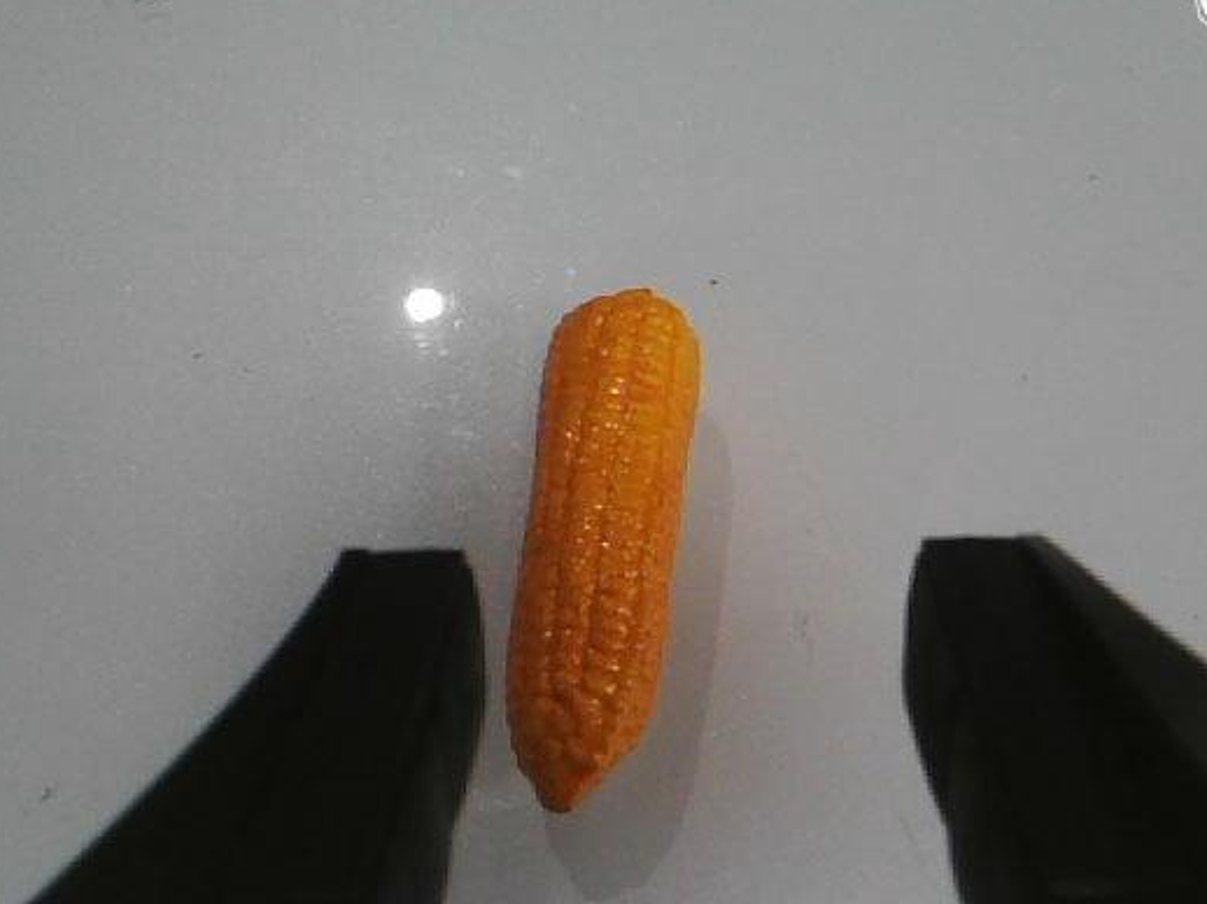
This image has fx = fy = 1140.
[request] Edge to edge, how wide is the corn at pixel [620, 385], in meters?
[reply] 0.039 meters.
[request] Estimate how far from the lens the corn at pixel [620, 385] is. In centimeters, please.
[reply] 30.5 centimeters.
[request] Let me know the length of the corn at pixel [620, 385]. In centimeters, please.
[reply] 13.5 centimeters.
